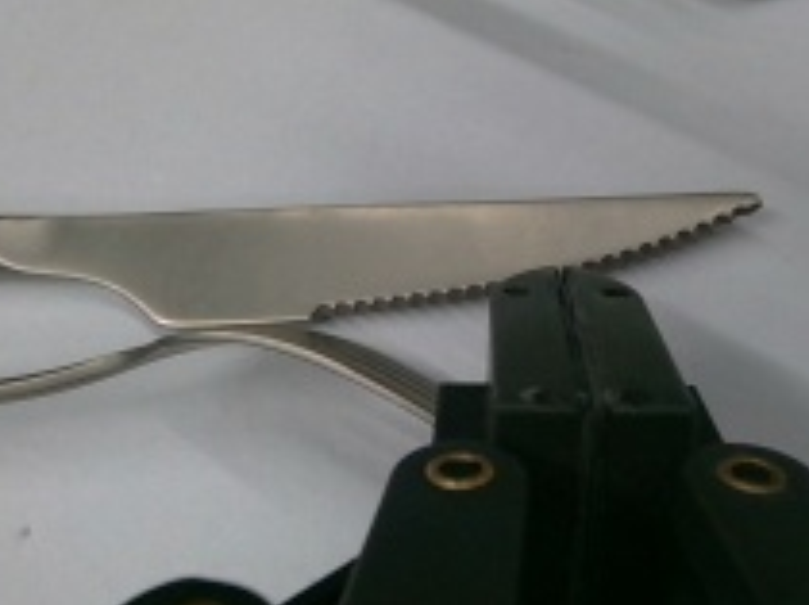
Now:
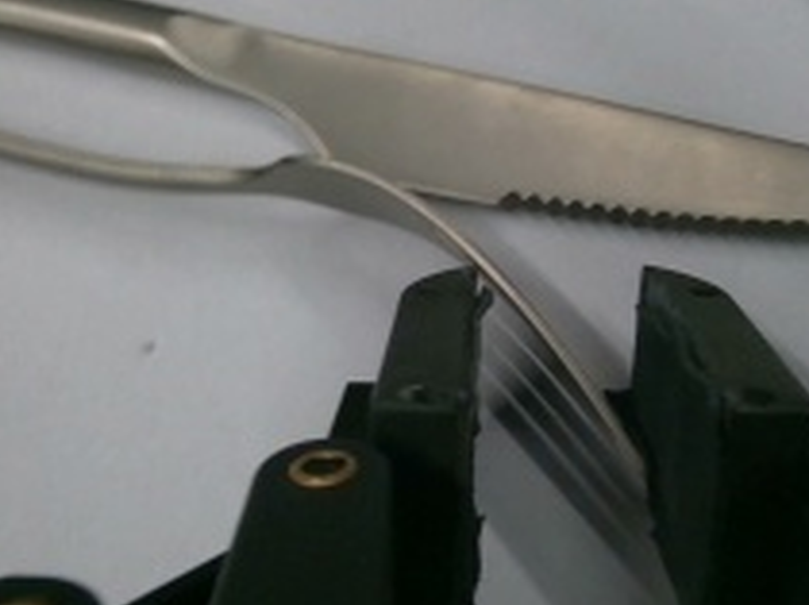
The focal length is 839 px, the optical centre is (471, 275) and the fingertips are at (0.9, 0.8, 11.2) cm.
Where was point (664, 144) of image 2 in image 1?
[443, 227]
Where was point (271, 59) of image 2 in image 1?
[81, 239]
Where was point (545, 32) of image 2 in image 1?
[326, 154]
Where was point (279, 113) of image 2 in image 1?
[100, 286]
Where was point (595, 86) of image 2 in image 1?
[379, 192]
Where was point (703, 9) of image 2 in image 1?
[457, 100]
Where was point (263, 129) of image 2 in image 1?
[92, 305]
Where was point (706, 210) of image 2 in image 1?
[489, 276]
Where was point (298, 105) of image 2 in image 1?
[114, 275]
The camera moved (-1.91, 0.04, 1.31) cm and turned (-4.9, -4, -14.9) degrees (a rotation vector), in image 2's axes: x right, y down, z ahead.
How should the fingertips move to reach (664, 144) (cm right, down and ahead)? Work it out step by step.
In image 1: (443, 227)
Lens distortion: small
With the camera's turn undone = (443, 227) rotated by (4.9, 4, 14.9) degrees = (524, 157)
Disparity in x = 524 - 664 = -140 px
Pixels from centre = 524 - 471 = 53 px
Depth = (focal length * move right - pixels from centre * move ahead) / disparity = (839 * (-1.91) - 53 * 1.31) / (-140) = (-1602.49 - 69.43) / (-140) = -1671.92 / (-140) = 11.9 cm
Right of the camera = (x - centre x) * depth / focal length = (664 - 471) * 11.9 / 839 = 2.7 cm
Down from the camera = (y - centre y) * depth / focal length = (144 - 275) * 11.9 / 839 = -1.9 cm
Offset = (right, down, depth) - fingertips = (2.7, -1.9, 11.9) - (0.9, 0.8, 11.2) = (1.8, -2.7, 0.7) cm
Between the fingers? no
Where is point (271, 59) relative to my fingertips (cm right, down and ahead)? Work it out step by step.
In image 1: (81, 239)
Lens distortion: small
With the camera's turn undone = (81, 239) rotated by (4.9, 4, 14.9) degrees = (176, 79)
Disparity in x = 176 - 271 = -95 px
Pixels from centre = 176 - 471 = -295 px
Depth = (focal length * move right - pixels from centre * move ahead) / disparity = (839 * (-1.91) - (-295) * 1.31) / (-95) = (-1602.49 - (-386.45)) / (-95) = -1216.04 / (-95) = 12.8 cm
Right of the camera = (x - centre x) * depth / focal length = (271 - 471) * 12.8 / 839 = -3.1 cm
Down from the camera = (y - centre y) * depth / focal length = (59 - 275) * 12.8 / 839 = -3.3 cm
Offset = (right, down, depth) - fingertips = (-3.1, -3.3, 12.8) - (0.9, 0.8, 11.2) = (-4.0, -4.1, 1.6) cm
Between the fingers? no
